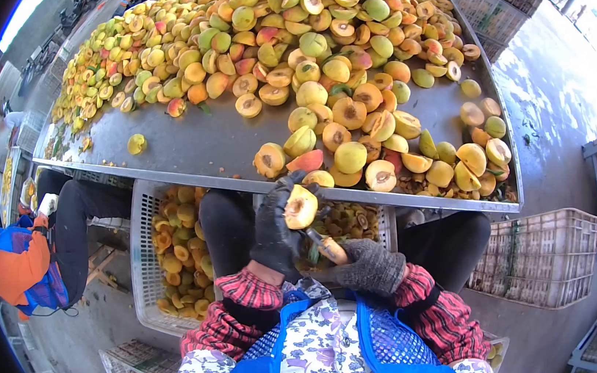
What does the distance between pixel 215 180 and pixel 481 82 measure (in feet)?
2.608

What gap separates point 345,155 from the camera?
40.1 cm

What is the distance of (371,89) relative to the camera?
0.439 m

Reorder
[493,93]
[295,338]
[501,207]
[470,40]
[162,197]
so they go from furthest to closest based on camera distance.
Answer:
[162,197] > [470,40] > [493,93] > [501,207] > [295,338]

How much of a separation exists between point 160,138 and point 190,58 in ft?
0.753

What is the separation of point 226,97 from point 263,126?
14.6cm

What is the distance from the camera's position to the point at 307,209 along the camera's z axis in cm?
33.7

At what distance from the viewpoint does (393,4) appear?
1.353 ft

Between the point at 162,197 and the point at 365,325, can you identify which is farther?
the point at 162,197

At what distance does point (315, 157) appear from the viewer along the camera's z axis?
40.6 cm

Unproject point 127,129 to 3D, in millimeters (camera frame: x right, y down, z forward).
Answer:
(-558, -181, 560)

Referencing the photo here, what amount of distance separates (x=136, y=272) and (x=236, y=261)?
49.3cm

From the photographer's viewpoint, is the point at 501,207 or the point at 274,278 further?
the point at 501,207

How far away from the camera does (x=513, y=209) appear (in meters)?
0.340

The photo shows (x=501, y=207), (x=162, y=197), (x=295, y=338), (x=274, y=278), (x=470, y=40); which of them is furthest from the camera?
(x=162, y=197)

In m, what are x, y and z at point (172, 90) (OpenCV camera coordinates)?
(-0.356, -0.262, 0.520)

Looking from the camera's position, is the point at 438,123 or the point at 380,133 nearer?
the point at 380,133

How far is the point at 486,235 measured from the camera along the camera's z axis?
13.22 inches

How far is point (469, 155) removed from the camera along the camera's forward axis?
13.87 inches

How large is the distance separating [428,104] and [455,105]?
0.317 ft

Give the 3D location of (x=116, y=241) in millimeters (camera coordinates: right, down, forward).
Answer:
(-958, 285, 866)

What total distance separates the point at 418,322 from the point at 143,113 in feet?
2.815

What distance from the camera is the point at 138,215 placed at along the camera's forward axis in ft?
2.117
